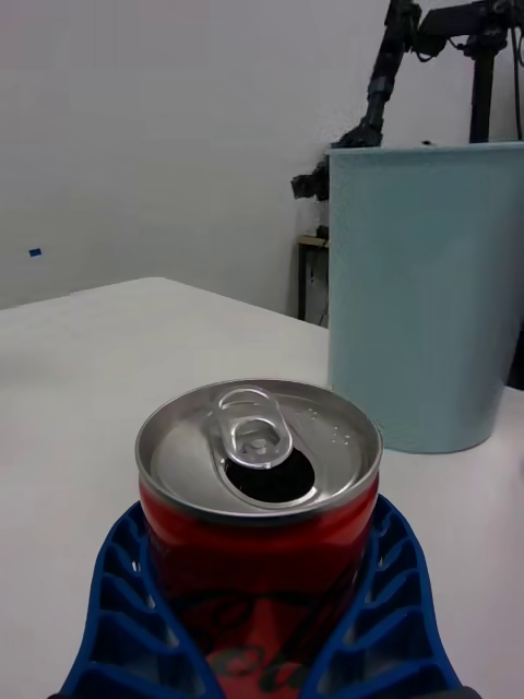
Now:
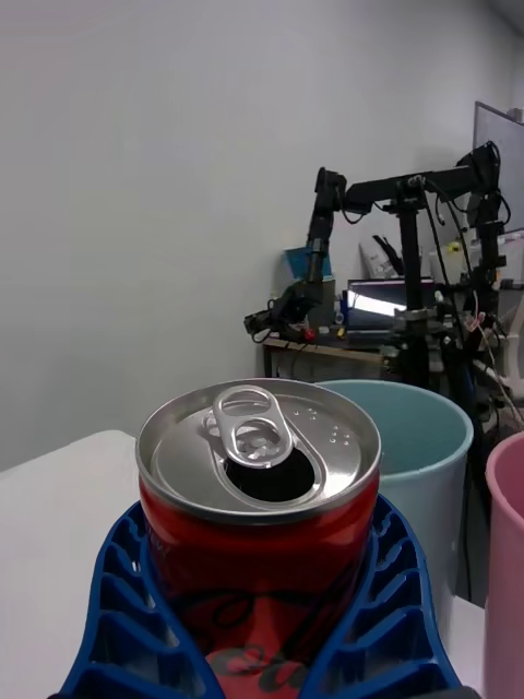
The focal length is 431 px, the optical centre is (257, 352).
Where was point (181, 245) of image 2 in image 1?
[224, 123]
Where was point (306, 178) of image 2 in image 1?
[359, 65]
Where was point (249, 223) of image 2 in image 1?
[295, 109]
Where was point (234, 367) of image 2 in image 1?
[268, 263]
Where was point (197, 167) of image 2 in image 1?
[245, 36]
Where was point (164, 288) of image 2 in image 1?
[204, 169]
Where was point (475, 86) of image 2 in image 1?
out of view
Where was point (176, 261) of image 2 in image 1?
[218, 141]
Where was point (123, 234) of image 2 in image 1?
[166, 103]
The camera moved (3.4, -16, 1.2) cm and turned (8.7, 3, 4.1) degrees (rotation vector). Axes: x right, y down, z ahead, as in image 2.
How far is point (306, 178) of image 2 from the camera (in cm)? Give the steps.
Same point in image 1: (359, 65)
Lens distortion: too large to triangulate
Estimated depth ≈ 203.0 cm
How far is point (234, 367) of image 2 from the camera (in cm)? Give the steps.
Same point in image 1: (268, 263)
Lens distortion: small
Without the rotation = (268, 263) rotated by (-8.7, -3, -4.1) degrees = (241, 330)
Shift in y = 330 - 367 = -37 px
Pixels from centre = 330 - 352 = -22 px
Depth = (focal length · move down - pixels from centre · move ahead) / shift = (431 · (-16) - (-22) · 1.2) / (-37) = (-6896 - (-26.4)) / (-37) = -6869.6 / (-37) = 185.7 cm
